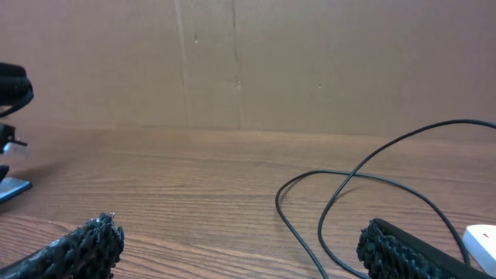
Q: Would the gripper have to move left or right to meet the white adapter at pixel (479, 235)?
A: Hmm, right.
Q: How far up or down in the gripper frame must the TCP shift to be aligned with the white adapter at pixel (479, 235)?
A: 0.146 m down in the tool frame.
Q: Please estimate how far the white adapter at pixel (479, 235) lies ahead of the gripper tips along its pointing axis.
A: 0.141 m in the pointing direction.
